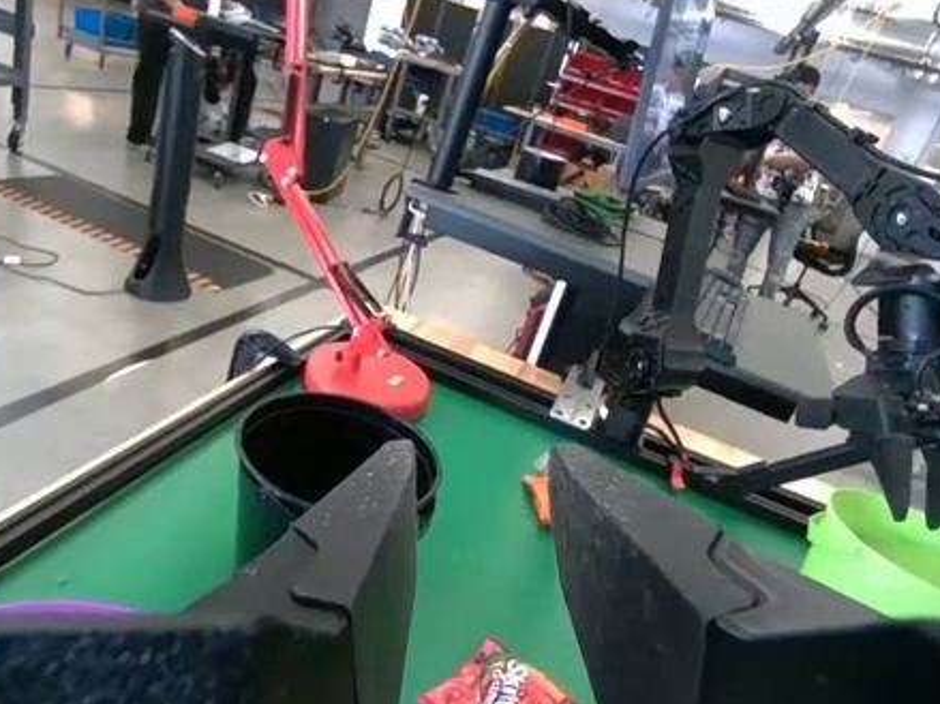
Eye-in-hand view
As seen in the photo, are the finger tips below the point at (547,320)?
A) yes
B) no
A
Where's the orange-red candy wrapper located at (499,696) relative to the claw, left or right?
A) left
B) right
B
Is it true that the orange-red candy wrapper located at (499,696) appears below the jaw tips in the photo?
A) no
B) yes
B
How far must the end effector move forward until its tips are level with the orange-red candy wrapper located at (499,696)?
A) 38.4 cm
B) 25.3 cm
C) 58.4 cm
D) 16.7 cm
B
